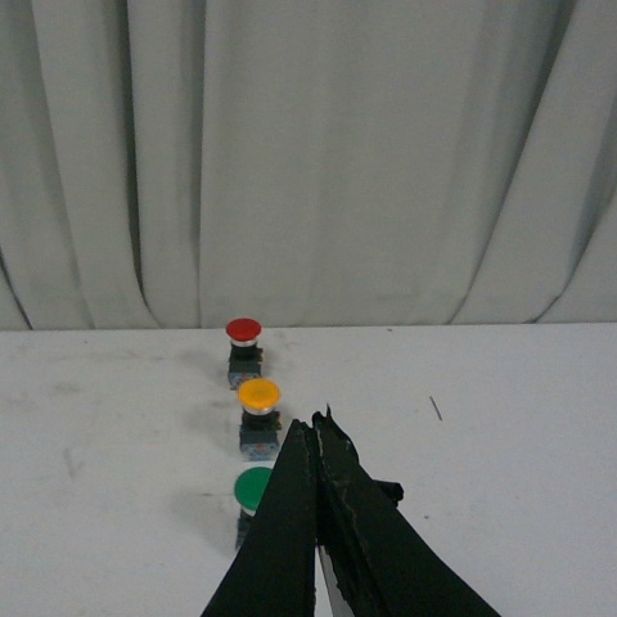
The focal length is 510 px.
Quick check: width of the yellow button at (259,395)? Best guess: 36 millimetres.
Let me know the depth of the yellow button at (259,395). Depth: 449 millimetres.
From where this photo was taken, how far away is the red-capped button at (243,328)? Estimated at 541 millimetres.
